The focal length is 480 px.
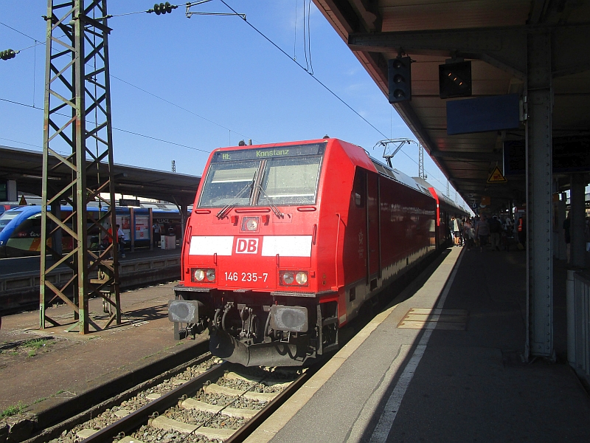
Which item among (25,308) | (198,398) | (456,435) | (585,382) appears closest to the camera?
(456,435)

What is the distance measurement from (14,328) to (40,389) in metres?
4.18

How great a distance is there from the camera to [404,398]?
465 centimetres

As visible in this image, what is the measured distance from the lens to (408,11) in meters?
6.65

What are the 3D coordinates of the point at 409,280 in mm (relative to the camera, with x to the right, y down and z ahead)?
(3351, 1735, 13977)

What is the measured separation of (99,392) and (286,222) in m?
2.98

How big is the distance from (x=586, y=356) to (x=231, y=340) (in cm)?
401

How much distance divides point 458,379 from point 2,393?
5023mm

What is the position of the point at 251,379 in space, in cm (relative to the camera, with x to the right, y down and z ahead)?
(-57, 209, 632)

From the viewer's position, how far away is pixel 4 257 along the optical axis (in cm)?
2270

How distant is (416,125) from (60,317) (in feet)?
31.3

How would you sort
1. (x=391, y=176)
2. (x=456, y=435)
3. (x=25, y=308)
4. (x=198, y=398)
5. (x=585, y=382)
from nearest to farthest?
1. (x=456, y=435)
2. (x=585, y=382)
3. (x=198, y=398)
4. (x=391, y=176)
5. (x=25, y=308)

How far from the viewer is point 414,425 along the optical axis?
407 cm

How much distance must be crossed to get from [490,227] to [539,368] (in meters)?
18.9

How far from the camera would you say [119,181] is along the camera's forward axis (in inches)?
823

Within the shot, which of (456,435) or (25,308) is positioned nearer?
(456,435)

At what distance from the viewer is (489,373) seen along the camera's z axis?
529cm

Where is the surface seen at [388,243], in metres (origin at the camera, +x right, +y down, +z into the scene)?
(1.76, 0.41, 9.02)

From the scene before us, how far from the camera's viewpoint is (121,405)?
18.2ft

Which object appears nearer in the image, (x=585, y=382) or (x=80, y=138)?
(x=585, y=382)

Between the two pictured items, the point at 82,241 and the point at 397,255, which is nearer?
the point at 82,241

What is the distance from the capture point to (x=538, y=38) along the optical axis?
18.6 ft

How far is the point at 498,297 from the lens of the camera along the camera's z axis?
9.91 metres
